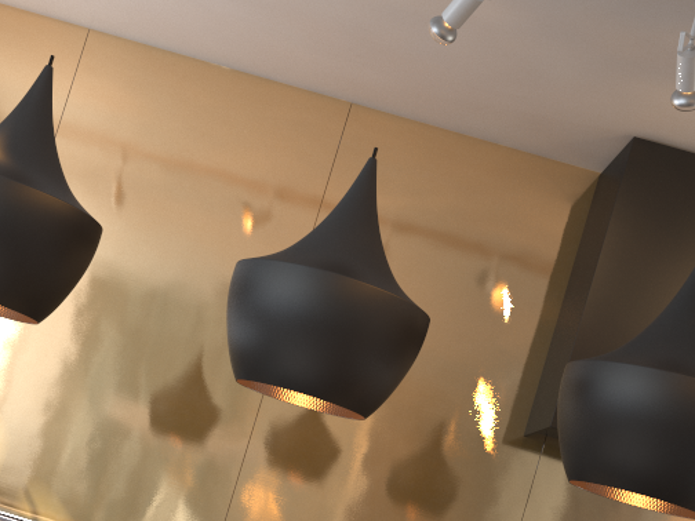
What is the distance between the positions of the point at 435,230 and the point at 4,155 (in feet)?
8.50

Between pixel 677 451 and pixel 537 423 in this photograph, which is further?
pixel 537 423

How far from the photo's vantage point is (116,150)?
15.8 feet

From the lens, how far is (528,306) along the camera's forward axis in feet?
15.6

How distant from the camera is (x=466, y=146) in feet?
16.0

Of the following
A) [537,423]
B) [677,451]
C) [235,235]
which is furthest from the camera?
[235,235]

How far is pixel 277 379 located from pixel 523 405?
98.6 inches

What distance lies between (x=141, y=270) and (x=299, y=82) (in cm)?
95

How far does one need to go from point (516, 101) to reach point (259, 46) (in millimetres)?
948

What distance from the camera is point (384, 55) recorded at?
436cm

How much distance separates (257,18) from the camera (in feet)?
14.3

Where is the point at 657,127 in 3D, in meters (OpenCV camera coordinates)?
(1.03, -0.43, 4.30)

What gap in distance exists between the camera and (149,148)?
4817 mm

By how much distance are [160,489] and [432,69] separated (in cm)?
182

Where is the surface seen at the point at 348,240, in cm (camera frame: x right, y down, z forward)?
(0, -4, 243)

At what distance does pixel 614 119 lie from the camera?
14.2 ft

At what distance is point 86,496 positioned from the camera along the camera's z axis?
178 inches

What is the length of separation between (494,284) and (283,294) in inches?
100

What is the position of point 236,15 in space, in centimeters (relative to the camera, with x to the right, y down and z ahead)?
(-39, -84, 438)

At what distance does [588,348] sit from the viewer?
4247mm

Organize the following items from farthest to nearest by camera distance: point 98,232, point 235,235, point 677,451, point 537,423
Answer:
point 235,235
point 537,423
point 98,232
point 677,451

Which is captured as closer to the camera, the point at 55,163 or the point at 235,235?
the point at 55,163

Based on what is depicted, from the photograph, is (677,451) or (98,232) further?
(98,232)
